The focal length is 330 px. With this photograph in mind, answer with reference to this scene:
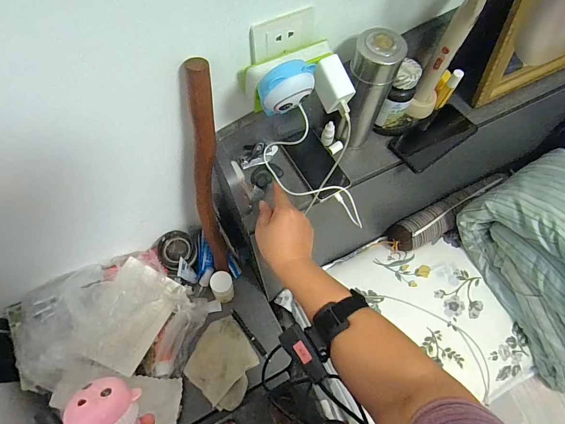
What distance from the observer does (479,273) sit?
30.71 inches

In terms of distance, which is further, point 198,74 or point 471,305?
point 471,305

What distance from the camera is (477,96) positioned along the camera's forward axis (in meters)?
0.636

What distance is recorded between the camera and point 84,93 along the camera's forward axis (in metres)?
0.658

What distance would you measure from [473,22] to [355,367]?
1.642ft

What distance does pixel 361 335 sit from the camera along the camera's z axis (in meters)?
0.361

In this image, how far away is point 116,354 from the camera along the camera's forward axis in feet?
2.159

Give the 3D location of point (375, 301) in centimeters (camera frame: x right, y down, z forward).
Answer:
(21.0, 20.2, 74.3)

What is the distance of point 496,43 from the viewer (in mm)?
562

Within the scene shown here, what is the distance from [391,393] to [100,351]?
0.574m

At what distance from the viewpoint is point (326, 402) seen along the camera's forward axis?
74.5 cm

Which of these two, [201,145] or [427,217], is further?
[427,217]

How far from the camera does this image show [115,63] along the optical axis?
0.687 m

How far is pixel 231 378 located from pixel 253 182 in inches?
16.71

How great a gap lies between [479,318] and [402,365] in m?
0.537

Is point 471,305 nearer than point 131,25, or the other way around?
point 131,25

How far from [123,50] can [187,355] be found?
0.652 meters

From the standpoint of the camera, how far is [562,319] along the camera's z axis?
66.5 cm

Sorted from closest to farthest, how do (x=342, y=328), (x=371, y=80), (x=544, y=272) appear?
(x=342, y=328) → (x=371, y=80) → (x=544, y=272)

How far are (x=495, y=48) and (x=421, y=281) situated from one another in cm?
49.0

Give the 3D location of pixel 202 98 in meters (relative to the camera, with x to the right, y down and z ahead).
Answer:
(-0.097, -0.136, 0.400)

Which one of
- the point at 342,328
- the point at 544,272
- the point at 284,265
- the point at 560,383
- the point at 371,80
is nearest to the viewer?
the point at 342,328

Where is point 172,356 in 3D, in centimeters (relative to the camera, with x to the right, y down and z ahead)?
(-22.8, 29.9, 68.5)
